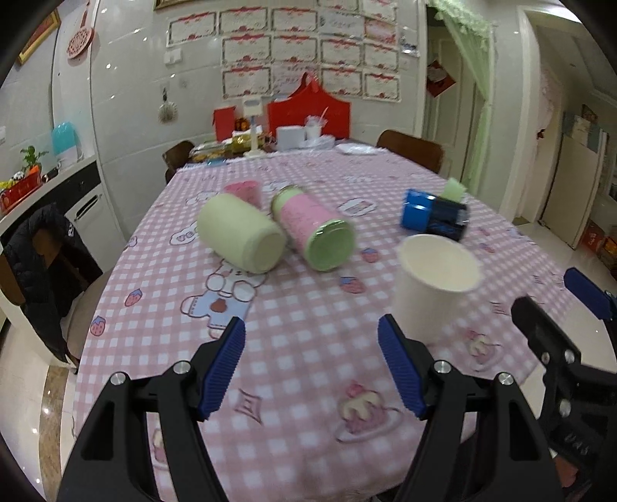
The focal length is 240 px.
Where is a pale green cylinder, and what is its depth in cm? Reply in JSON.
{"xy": [241, 234], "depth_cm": 25.0}
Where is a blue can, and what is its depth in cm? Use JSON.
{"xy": [427, 213], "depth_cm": 33.1}
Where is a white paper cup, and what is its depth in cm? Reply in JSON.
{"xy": [438, 270], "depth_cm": 19.6}
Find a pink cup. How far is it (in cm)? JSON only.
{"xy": [247, 190], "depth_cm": 34.4}
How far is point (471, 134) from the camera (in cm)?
166.9
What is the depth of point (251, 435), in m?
0.139
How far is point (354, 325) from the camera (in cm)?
22.6
